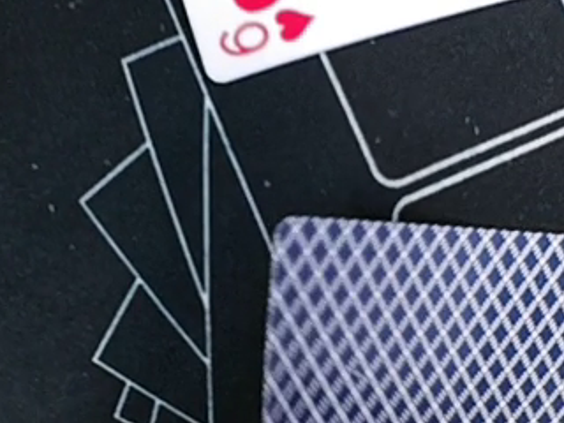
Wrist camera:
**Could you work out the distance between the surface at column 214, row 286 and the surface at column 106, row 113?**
0.036 meters

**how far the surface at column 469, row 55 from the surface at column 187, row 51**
0.048 meters

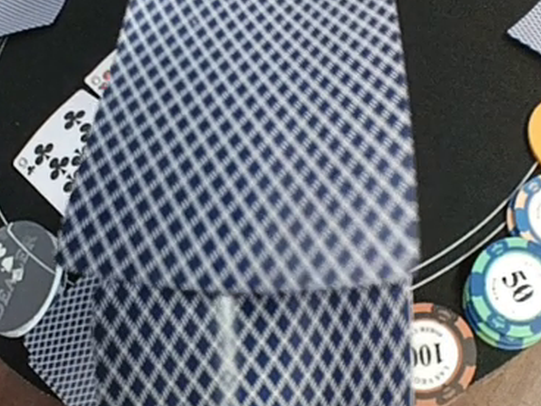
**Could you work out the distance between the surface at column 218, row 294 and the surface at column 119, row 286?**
0.013 meters

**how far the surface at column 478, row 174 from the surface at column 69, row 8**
0.296 meters

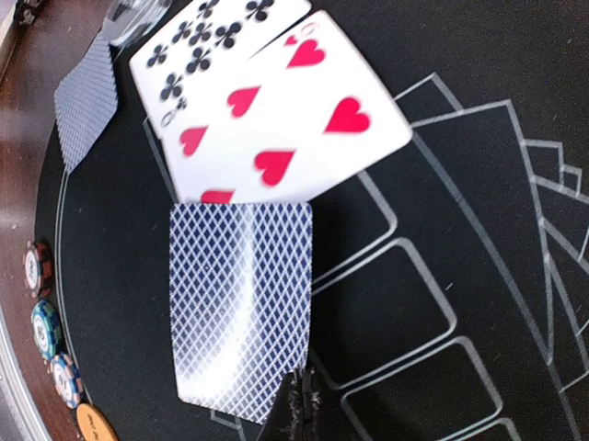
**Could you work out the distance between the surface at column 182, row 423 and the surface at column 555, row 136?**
0.186 meters

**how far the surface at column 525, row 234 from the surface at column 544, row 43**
0.066 meters

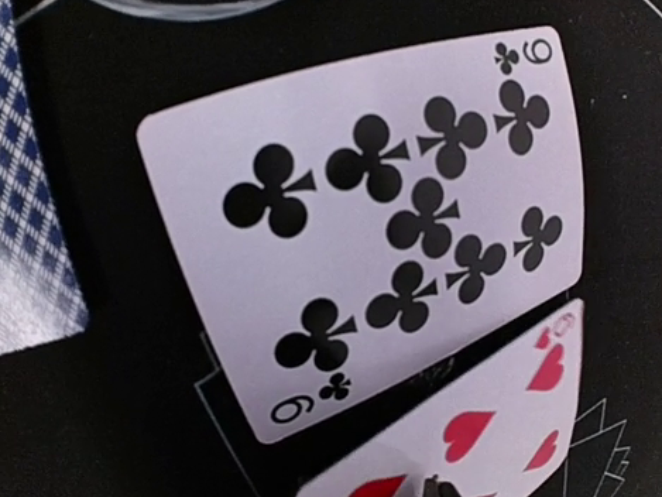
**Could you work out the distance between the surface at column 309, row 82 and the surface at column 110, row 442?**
0.069 meters

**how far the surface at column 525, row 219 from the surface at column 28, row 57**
0.096 meters

